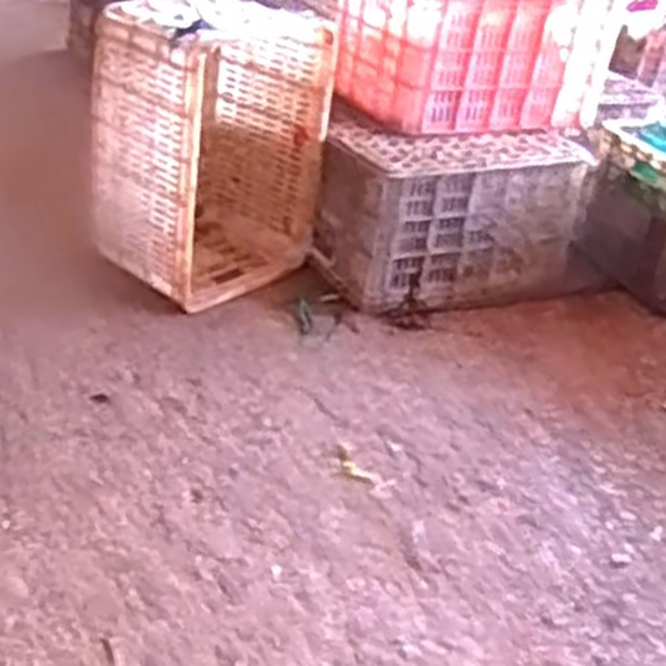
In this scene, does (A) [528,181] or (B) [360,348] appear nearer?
(B) [360,348]

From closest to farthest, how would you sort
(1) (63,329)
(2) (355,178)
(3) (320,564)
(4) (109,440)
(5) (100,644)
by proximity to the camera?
(5) (100,644) → (3) (320,564) → (4) (109,440) → (1) (63,329) → (2) (355,178)

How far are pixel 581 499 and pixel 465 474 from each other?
165mm

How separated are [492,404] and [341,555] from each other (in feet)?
1.486

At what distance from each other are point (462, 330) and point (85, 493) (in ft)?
2.597

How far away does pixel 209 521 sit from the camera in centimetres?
133.4

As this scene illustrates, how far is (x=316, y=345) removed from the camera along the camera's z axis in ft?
5.716

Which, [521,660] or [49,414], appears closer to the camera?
[521,660]

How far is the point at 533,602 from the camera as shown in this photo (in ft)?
4.348

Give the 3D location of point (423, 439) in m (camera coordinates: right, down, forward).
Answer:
(0.133, 0.158, 1.574)

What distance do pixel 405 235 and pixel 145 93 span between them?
52.5cm

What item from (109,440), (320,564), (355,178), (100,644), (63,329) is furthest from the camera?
(355,178)

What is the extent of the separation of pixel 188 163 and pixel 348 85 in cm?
47.4

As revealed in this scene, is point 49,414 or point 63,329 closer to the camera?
point 49,414

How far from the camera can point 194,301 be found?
5.858 ft

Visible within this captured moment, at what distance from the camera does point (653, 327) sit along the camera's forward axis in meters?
1.982

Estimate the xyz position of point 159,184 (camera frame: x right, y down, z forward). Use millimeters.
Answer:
(-297, -254, 1702)

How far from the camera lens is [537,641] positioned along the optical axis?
127.6cm

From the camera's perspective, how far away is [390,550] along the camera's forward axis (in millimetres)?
1357

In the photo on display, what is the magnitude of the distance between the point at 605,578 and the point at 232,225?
99.8cm

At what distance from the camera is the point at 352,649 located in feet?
3.971

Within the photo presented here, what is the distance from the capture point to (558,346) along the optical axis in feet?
6.111

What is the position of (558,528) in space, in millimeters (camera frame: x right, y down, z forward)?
(305, 265, 1459)
